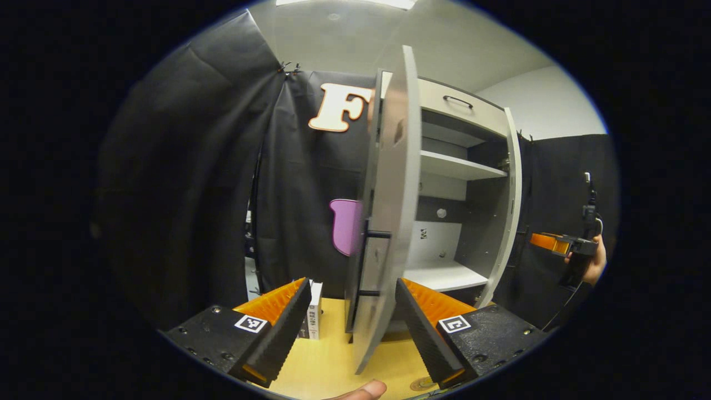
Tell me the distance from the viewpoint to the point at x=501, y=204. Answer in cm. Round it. The point at x=501, y=204 sits about 46 cm away.
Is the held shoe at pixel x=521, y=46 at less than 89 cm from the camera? I can't tell, because I don't see any held shoe.
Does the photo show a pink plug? no
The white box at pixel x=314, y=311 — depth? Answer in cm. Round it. Somewhere near 42 cm.
